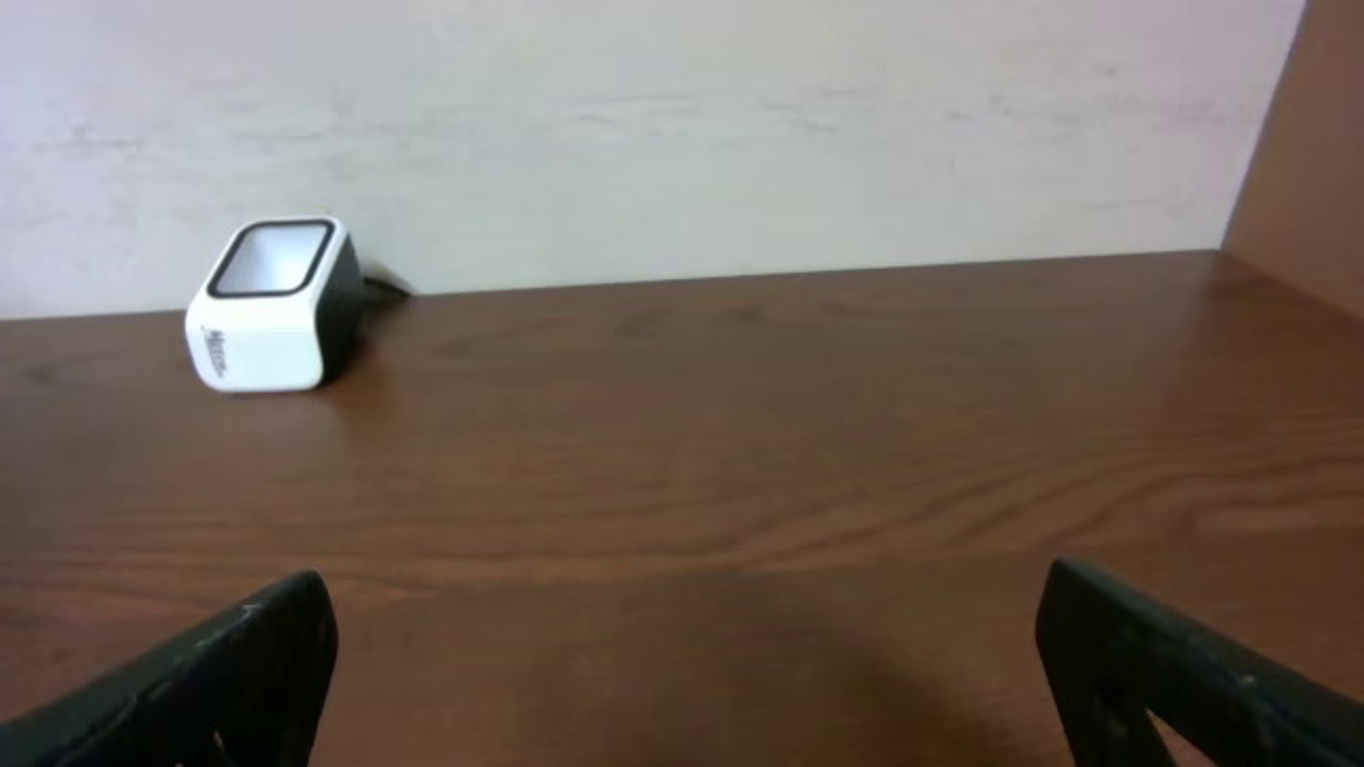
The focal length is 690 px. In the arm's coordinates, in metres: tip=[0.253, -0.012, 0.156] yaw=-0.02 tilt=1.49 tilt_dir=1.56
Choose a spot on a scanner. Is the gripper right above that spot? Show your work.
Scanner: pixel (271, 303)
Going straight down, the gripper lands: below the picture
Offset right in the picture ≈ -0.271 m
Offset up in the picture ≈ 0.344 m
Picture right, in the arm's axes = (cos(yaw), sin(yaw)) = (cos(-0.02), sin(-0.02)) = (1.000, -0.020)
Picture up, in the arm's axes = (-sin(yaw), cos(yaw)) = (0.020, 1.000)
Move = offset right × picture right + offset up × picture up = -0.271 × (1.000, -0.020) + 0.344 × (0.020, 1.000) = (-0.264, 0.349) m
Target = tip + move = (0.253, -0.012) + (-0.264, 0.349) = (-0.011, 0.337) m
Distance to move = √((-0.264)² + 0.349²) = 0.438 m
Lined up (within 0.02 m)? 0.438 ≥ 0.02, so no
